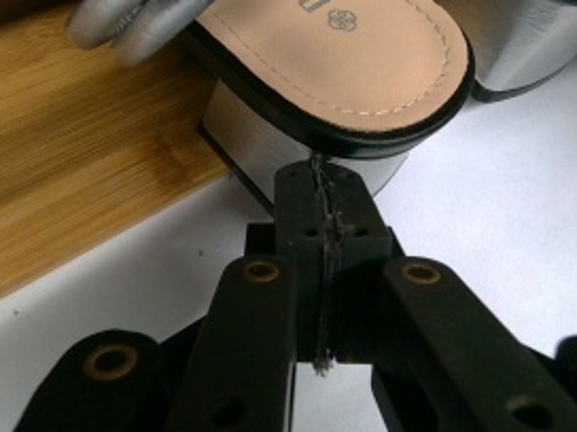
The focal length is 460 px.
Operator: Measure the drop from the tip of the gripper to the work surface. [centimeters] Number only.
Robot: 3
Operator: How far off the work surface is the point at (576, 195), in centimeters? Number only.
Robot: 0
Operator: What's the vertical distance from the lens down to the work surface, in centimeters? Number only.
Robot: 14
